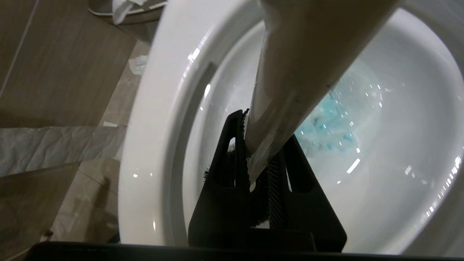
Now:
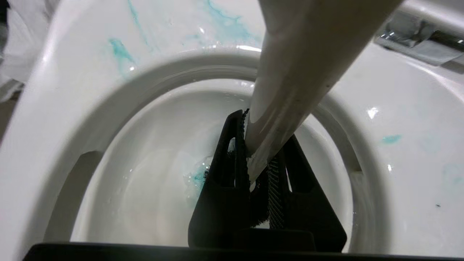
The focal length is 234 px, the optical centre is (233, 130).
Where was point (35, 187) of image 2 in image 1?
[181, 82]
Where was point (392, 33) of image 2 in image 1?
out of view
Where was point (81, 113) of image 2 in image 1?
[223, 13]
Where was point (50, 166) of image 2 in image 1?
[194, 64]
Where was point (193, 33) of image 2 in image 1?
out of view
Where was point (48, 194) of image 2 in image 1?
[190, 90]
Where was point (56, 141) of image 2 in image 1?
[199, 41]
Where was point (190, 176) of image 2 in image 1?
hidden
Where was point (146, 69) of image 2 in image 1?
out of view
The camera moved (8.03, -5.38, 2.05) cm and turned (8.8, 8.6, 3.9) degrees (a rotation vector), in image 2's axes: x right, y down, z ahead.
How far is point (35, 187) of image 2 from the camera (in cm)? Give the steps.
Same point in image 1: (181, 82)
Lens distortion: small
With the camera's turn undone = (181, 82) rotated by (-8.8, -8.6, -3.9) degrees = (142, 122)
Disparity in x = 142 − 35 = 107 px
Pixels from centre = 142 − 233 = -91 px
Depth = (focal length × move right − pixels from centre × move ahead) / disparity = (234 × 8.03 − (-91) × 2.05) / 107 = (1879.02 − (-186.55)) / 107 = 2065.57 / 107 = 19.3 cm
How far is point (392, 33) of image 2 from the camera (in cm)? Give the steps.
Same point in image 1: out of view, so can't triangulate
Depth ≈ 17.5 cm
